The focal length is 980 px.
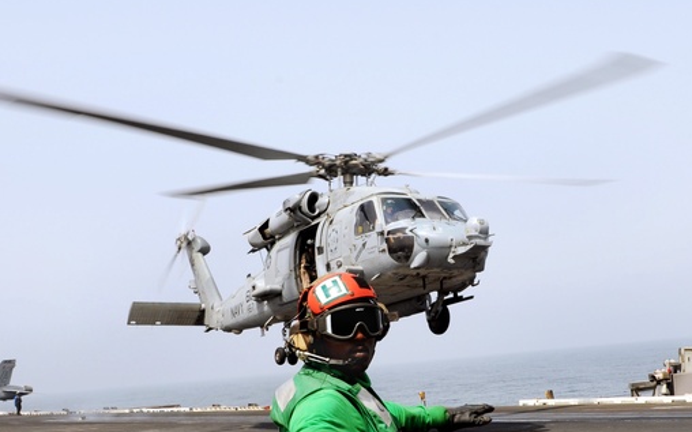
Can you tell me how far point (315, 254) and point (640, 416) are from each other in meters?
8.39

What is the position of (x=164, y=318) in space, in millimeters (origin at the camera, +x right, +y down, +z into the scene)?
(-5988, 3365, 32115)

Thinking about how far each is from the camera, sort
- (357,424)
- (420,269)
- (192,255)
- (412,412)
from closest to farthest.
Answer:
1. (357,424)
2. (412,412)
3. (420,269)
4. (192,255)

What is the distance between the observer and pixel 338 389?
374cm

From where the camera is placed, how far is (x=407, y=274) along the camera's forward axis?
21.4 m

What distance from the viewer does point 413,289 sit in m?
22.4

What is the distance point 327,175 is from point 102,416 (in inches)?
1052

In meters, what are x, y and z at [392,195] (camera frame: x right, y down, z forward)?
(1.07, -0.46, 22.27)

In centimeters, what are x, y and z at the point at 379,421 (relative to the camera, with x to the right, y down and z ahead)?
(13, 81, 386)

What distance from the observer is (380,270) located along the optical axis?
21.5m

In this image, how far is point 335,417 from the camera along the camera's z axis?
3560 millimetres

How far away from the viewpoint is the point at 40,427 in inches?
1457

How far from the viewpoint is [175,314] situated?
105 feet

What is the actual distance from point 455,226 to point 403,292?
2218 millimetres

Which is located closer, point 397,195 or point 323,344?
point 323,344

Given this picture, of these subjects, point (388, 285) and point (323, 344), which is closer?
point (323, 344)

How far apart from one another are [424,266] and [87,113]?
7647mm

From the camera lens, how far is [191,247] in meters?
35.2

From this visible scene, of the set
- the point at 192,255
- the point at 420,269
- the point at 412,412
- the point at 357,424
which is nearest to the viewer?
the point at 357,424

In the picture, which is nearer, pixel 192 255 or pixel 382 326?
pixel 382 326

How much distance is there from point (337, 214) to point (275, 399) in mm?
19246

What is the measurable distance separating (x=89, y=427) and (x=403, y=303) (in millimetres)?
16874

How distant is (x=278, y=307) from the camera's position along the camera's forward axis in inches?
989
